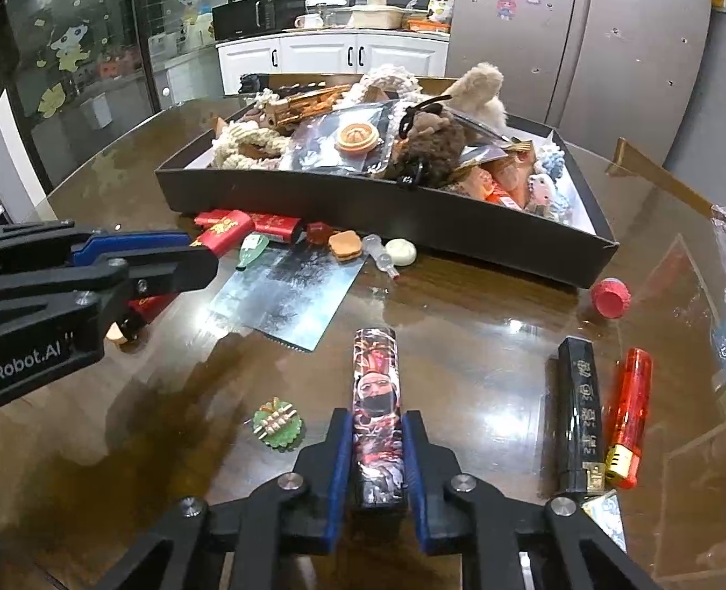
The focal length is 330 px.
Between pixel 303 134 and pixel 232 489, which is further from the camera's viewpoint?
pixel 303 134

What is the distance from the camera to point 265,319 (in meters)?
0.168

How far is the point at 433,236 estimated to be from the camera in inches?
7.32

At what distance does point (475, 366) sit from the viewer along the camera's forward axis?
150mm

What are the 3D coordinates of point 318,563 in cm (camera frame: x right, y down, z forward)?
(-1.8, 10.1, 9.4)

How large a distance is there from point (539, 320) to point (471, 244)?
0.191 feet

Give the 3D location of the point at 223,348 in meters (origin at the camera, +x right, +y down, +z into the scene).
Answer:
(-0.071, 0.026, 0.156)

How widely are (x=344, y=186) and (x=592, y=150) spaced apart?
1.230 metres

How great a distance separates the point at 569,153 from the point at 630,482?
26.8 centimetres

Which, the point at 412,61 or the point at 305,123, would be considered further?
the point at 412,61

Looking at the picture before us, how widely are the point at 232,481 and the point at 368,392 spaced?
0.070 metres

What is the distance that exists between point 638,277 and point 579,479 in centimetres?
18.9

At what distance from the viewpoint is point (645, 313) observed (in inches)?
6.78

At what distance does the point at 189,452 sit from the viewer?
12.1 centimetres

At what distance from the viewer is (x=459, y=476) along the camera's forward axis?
71mm

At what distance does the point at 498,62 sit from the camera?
85.8cm

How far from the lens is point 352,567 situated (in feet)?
0.305

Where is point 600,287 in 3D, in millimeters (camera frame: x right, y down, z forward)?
(140, -8, 159)

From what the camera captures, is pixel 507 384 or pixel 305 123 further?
pixel 305 123

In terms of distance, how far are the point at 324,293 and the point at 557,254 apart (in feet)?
0.442

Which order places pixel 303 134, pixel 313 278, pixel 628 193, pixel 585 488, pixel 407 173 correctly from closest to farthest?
pixel 585 488
pixel 407 173
pixel 313 278
pixel 303 134
pixel 628 193

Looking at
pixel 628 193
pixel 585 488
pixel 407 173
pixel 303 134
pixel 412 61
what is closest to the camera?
pixel 585 488

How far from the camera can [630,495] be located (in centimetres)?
9.9
